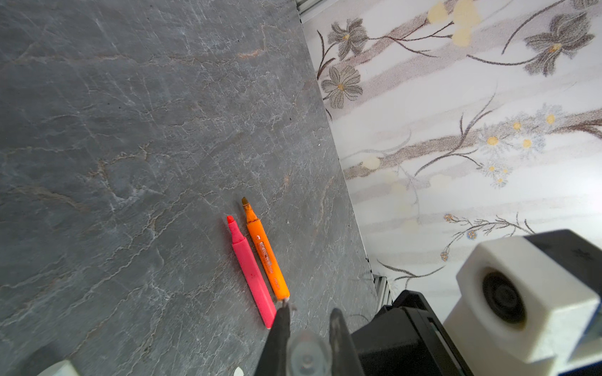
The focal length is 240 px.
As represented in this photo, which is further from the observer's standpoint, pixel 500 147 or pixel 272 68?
pixel 500 147

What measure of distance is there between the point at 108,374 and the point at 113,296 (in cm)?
4.0

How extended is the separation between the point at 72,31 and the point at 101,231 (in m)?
0.125

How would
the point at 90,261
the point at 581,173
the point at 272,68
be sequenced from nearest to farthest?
the point at 90,261
the point at 272,68
the point at 581,173

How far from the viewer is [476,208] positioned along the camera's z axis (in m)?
0.549

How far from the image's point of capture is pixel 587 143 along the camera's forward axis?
0.441 metres

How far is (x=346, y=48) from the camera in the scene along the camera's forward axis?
584mm

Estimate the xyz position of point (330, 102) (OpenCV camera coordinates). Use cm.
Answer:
(8.0, -21.4, 63.4)

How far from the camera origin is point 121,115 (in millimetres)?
175

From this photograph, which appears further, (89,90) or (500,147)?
(500,147)

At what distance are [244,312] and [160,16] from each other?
268 millimetres

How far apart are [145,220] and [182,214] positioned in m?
0.028

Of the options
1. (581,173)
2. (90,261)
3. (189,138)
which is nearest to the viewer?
(90,261)

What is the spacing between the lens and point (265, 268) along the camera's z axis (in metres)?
0.256

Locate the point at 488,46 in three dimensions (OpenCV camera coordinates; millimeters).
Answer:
(379, -268, 466)

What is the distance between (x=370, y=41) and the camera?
557 mm

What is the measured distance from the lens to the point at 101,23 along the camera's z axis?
175mm

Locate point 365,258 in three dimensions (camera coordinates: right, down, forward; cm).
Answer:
(16.0, 16.1, 58.3)

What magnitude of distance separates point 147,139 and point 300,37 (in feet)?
1.418

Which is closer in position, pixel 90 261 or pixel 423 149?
pixel 90 261

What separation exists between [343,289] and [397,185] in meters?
0.302

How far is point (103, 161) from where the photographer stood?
0.160 metres

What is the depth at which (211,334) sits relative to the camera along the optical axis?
20.0cm
